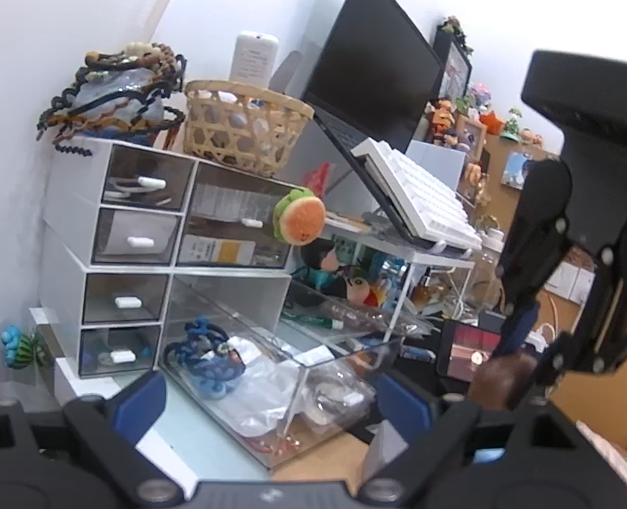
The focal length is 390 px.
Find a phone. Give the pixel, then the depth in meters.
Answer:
[467, 352], 0.452 meters

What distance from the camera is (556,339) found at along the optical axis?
0.175 m

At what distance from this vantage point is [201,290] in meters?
0.318

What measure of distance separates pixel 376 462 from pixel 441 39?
0.921 meters

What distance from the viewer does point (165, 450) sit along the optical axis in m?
0.208

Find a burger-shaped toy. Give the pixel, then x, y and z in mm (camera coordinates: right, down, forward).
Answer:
(300,217), at (-11, -33, 344)

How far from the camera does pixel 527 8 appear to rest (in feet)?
2.738

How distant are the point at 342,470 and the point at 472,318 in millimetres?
599

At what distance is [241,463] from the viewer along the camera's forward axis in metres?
0.223

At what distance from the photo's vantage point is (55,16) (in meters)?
0.250

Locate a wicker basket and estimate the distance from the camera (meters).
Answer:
[246,131], 0.283 meters

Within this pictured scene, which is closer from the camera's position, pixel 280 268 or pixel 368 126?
pixel 280 268

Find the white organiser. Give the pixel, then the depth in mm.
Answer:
(66, 225), 263 mm

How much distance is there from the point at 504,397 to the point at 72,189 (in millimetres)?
333

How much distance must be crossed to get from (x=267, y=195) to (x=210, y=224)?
6.5 cm

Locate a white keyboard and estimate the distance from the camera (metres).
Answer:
(420, 199), 0.414 metres

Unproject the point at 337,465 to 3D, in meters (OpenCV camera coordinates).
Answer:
(0.021, 0.151, 0.247)

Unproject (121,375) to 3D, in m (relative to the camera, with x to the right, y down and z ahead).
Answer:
(-0.151, 0.095, 0.267)

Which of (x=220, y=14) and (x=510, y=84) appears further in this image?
(x=510, y=84)

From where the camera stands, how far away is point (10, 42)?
0.741 feet

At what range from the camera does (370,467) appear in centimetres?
22.5

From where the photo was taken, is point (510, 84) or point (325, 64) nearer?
point (325, 64)

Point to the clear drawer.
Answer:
(274, 381)
